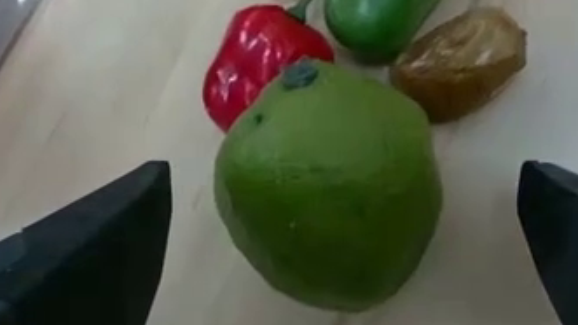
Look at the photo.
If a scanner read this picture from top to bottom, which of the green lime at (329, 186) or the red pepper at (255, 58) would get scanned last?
the green lime

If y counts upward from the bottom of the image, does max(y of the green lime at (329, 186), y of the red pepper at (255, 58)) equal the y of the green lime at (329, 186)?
no

